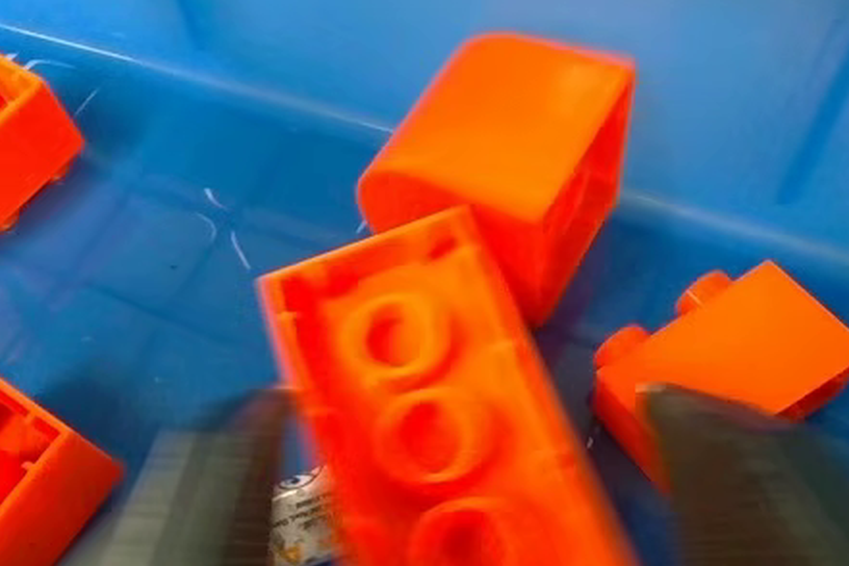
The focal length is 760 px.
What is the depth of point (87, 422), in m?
0.14
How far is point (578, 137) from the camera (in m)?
0.11
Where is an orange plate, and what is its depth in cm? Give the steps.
Pixel: (488, 561)
Endpoints: (338, 499), (563, 418)
Apparent size = sqrt((563 - 338)^2 + (499 - 418)^2) = 239 px
Real size ≈ 3.0 cm
Distance from the camera = focal length * real size / apparent size = 760 * 3.0 / 239 = 9.5 cm
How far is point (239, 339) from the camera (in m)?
0.15
